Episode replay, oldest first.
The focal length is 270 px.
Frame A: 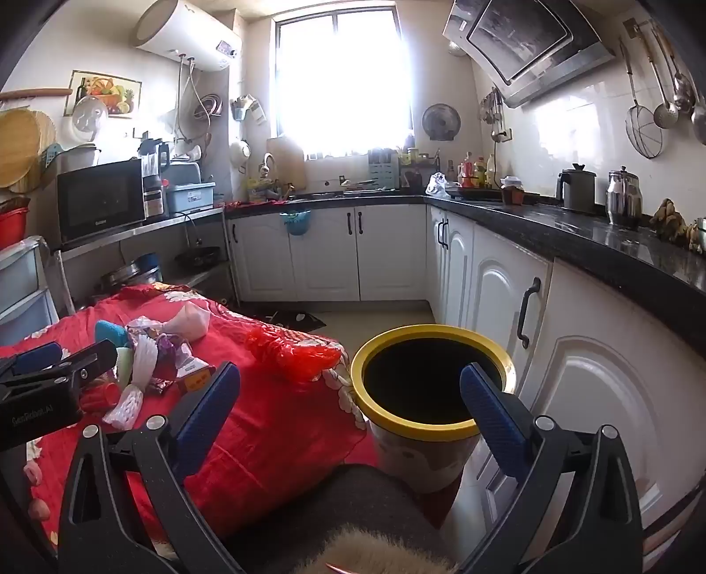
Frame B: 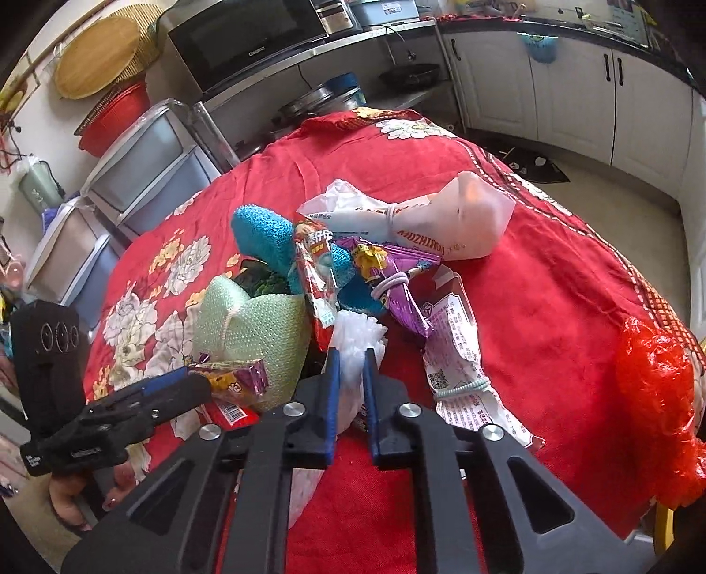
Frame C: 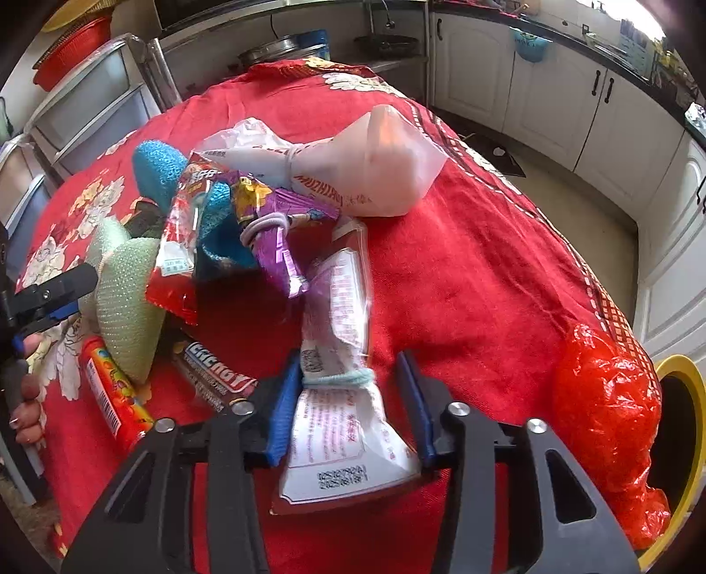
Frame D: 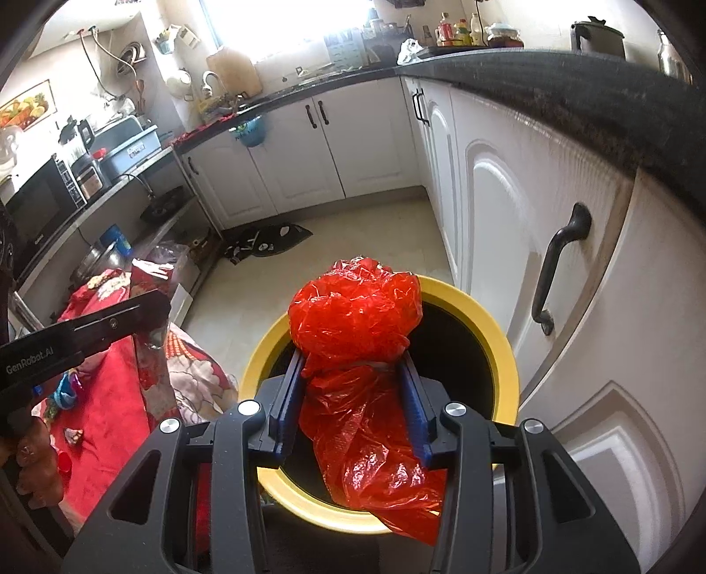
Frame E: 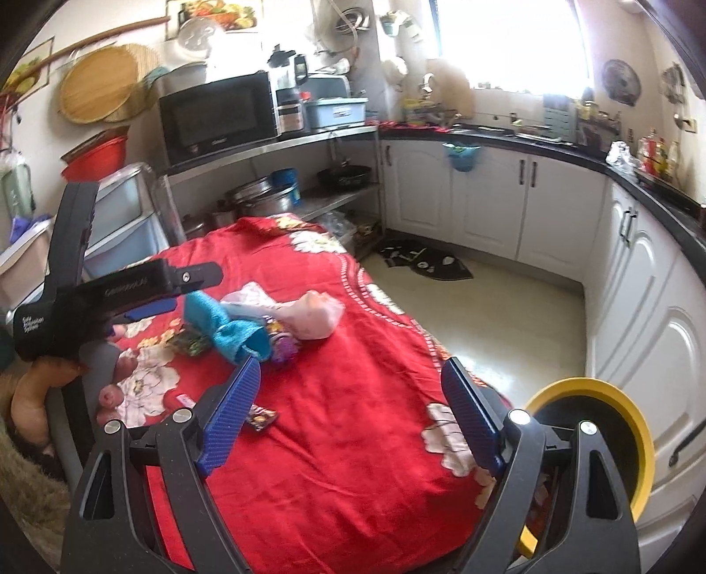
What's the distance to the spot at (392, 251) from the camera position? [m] 1.66 m
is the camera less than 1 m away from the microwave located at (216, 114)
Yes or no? yes
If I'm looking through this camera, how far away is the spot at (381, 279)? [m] 1.47 m
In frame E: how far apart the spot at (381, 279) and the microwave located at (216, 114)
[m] 1.13 m
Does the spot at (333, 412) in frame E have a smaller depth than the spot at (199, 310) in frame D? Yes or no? yes
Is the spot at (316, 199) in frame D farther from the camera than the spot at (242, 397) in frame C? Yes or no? yes
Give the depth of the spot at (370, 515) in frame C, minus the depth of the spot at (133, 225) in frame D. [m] -1.15 m
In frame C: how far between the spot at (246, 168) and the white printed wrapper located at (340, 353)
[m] 0.14 m
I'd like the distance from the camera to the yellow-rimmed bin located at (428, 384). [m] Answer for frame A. 0.54 m
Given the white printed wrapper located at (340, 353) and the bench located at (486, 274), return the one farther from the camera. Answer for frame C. the bench
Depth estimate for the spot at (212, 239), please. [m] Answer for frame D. 1.52 m
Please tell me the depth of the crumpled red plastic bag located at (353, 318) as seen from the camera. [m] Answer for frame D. 0.10 m
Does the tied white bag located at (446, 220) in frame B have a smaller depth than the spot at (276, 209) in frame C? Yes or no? no
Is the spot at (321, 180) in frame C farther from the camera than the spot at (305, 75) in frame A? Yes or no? no
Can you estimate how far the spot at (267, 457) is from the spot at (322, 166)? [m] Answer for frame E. 1.73 m
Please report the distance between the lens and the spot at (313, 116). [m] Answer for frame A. 1.91 m
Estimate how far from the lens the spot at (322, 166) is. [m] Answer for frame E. 1.64 m
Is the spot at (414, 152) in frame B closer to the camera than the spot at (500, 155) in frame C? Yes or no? yes
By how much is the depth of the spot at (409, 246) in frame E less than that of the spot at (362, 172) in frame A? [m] 0.29 m
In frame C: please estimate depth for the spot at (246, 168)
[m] 0.16 m
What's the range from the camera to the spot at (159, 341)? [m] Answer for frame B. 0.28 m
